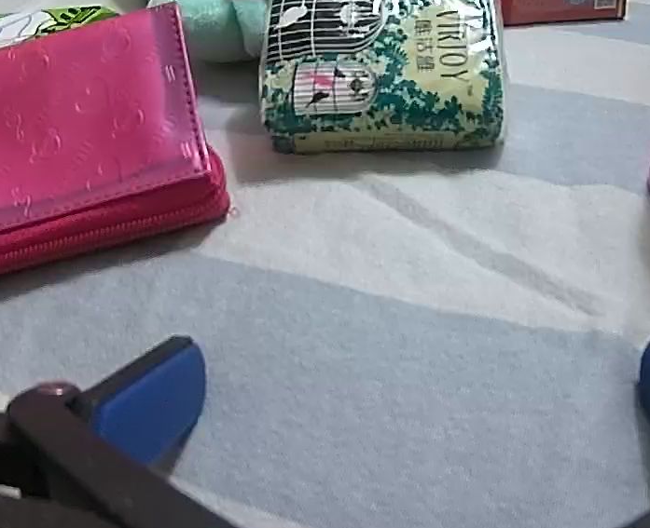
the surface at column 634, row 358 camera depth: 14.4cm
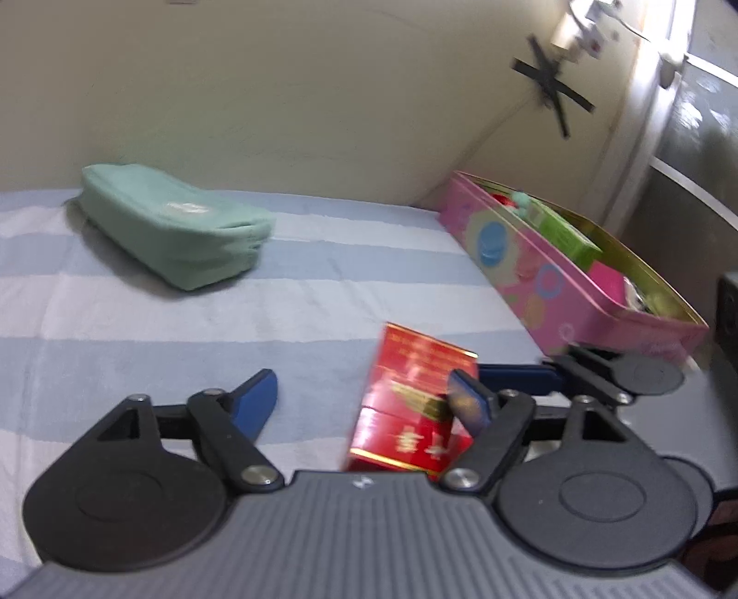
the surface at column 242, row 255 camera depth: 19.7cm
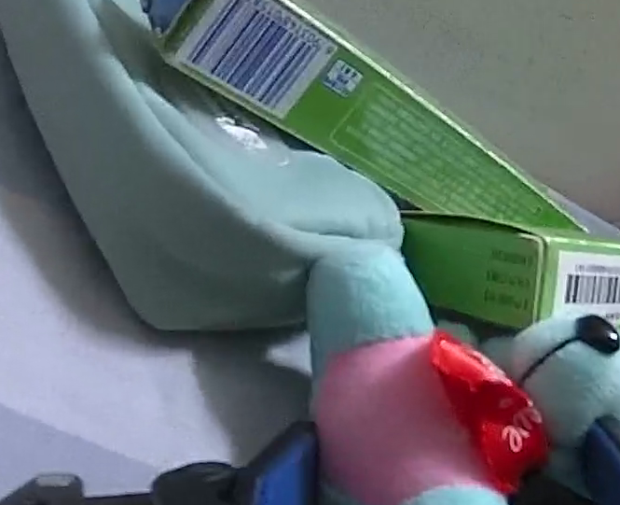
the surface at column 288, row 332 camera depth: 19.1cm
